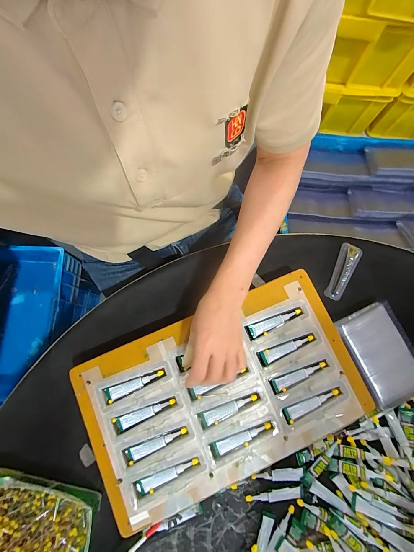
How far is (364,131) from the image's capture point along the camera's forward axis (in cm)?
73.7

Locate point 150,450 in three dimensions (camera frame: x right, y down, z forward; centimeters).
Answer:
(-7.9, 24.2, 34.5)

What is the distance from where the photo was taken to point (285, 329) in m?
0.383

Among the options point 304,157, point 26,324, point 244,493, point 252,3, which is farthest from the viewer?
point 26,324

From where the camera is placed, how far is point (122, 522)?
1.070ft

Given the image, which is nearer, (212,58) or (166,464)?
(212,58)

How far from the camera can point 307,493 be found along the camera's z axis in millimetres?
372

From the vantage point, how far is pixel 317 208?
719mm

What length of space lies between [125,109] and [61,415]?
1.395 ft

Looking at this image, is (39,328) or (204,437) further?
(39,328)

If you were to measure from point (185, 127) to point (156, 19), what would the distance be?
2.54 inches

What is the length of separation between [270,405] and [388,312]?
0.806 ft

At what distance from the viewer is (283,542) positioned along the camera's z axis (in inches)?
13.74

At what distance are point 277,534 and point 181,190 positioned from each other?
1.589ft

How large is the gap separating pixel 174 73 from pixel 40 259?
726mm

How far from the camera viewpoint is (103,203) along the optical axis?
0.798 feet

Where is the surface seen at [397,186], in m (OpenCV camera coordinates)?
(0.546, -0.256, 0.713)

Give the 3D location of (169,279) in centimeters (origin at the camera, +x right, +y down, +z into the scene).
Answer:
(-6.3, 0.6, 42.2)

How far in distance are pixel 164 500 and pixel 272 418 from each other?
18.1 cm

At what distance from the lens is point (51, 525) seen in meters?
0.349

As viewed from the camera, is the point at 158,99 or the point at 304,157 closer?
the point at 158,99

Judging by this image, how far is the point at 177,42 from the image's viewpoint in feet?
0.497

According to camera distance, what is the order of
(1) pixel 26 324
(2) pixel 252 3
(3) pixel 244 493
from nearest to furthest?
(2) pixel 252 3
(3) pixel 244 493
(1) pixel 26 324
